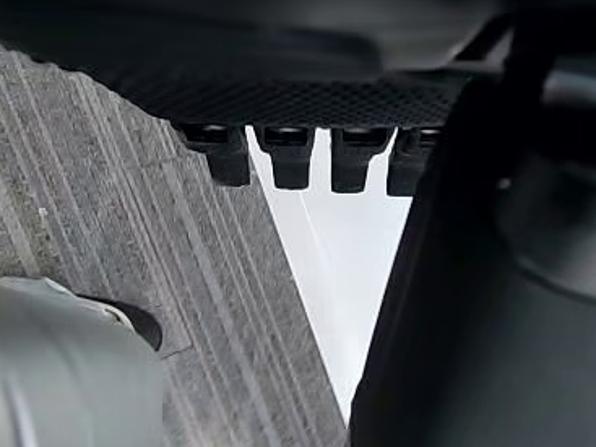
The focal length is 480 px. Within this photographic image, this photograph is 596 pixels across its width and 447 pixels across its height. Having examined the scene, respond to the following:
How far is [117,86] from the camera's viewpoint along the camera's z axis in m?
0.08

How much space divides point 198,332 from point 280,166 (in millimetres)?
458

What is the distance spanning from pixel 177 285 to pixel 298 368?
18.6 cm

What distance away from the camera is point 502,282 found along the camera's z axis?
40 millimetres

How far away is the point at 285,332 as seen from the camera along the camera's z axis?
2.017ft

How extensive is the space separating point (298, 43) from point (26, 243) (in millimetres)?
547

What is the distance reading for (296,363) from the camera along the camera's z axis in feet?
2.02

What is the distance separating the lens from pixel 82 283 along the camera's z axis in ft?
1.76

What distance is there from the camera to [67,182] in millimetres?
544

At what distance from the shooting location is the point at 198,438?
552 mm

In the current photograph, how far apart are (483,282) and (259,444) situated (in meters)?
0.60

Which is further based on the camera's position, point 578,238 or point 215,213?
point 215,213

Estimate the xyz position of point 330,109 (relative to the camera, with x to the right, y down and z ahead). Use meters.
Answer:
(0.005, -0.018, 0.080)

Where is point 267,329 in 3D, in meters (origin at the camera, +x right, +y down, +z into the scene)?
(-0.038, 0.133, 0.606)

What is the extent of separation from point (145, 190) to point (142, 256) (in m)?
0.07

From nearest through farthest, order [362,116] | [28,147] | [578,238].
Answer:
[578,238] < [362,116] < [28,147]

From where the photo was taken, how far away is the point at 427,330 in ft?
0.15

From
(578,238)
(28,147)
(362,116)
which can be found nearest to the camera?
(578,238)

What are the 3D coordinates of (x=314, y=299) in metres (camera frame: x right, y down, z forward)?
(0.021, 0.095, 0.601)

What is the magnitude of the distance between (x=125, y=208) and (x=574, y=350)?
566mm

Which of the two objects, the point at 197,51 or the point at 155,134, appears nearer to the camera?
the point at 197,51

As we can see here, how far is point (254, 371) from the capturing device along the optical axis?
590 mm
